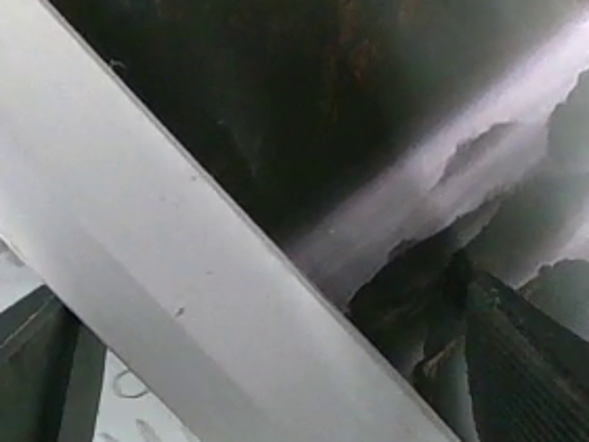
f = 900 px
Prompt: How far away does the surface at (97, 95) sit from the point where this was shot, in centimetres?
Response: 13.4 cm.

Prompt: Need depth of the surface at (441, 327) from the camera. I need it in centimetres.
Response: It's roughly 15.4 cm from the lens.

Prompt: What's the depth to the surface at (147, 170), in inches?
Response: Its depth is about 5.3 in.

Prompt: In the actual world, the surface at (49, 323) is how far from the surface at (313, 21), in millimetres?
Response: Looks like 60 mm.

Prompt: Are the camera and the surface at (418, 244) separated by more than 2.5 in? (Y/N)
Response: Y

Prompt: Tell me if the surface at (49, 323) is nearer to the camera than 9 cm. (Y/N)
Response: N

